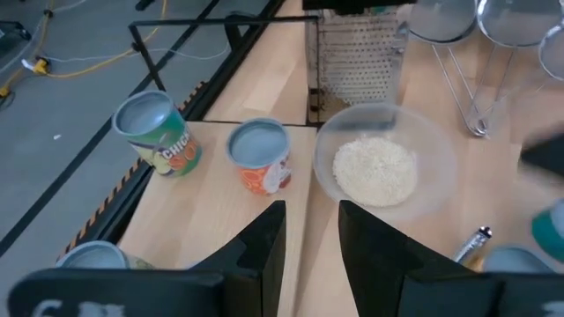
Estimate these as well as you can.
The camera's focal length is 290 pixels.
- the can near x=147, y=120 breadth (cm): 6.1
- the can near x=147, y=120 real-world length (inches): 4.1
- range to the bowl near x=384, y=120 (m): 0.377
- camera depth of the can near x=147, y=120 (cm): 30.7
